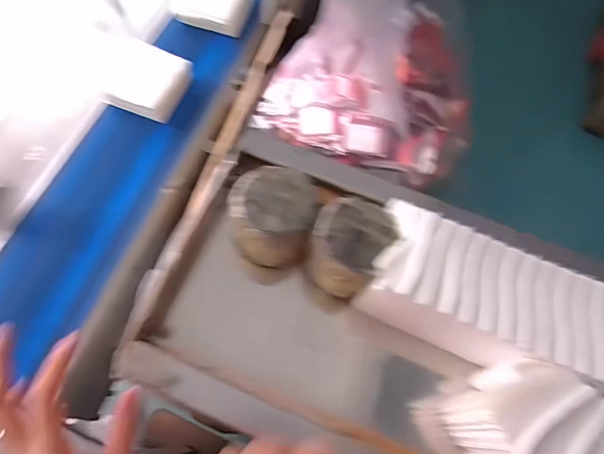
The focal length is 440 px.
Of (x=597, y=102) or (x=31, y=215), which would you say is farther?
(x=597, y=102)

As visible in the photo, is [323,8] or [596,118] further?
[596,118]

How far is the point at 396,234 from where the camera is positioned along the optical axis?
1.493ft

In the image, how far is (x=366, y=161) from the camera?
145.3 cm

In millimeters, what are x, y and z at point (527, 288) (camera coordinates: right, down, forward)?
(209, 57, 431)

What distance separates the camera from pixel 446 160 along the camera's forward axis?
169.1cm

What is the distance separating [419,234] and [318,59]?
1211 mm

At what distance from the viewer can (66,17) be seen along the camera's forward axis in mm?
1167

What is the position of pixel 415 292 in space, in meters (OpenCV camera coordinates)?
(0.103, 0.060, 0.415)

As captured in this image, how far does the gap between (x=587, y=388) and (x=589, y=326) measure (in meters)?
0.057

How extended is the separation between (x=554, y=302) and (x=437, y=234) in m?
0.119

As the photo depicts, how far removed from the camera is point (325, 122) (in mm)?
1448

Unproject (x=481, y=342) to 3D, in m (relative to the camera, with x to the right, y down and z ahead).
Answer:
(0.164, 0.106, 0.420)

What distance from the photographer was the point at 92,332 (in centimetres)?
48.9

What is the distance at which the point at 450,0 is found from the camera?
1.727m

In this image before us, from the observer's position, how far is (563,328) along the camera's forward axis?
414 mm

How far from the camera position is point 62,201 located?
566 mm

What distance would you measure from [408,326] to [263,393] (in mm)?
162

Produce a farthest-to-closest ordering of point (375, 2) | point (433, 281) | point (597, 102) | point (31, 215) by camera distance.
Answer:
point (597, 102) > point (375, 2) > point (31, 215) > point (433, 281)

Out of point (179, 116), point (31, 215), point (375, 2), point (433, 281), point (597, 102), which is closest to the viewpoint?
point (433, 281)

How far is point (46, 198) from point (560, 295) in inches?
23.61

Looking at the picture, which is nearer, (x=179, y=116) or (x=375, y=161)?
(x=179, y=116)

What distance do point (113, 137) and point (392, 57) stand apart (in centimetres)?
109.6
